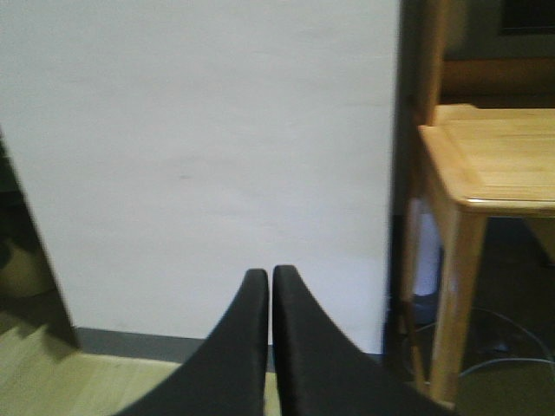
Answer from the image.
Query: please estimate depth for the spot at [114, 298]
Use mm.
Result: 1214 mm
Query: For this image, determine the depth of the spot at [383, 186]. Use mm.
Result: 905 mm
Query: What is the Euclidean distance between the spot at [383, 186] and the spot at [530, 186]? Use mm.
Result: 325 mm
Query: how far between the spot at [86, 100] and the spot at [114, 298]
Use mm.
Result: 572 mm
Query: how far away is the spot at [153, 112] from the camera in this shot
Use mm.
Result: 920 mm
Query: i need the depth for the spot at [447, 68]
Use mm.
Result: 988 mm
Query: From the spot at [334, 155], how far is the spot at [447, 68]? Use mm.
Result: 353 mm
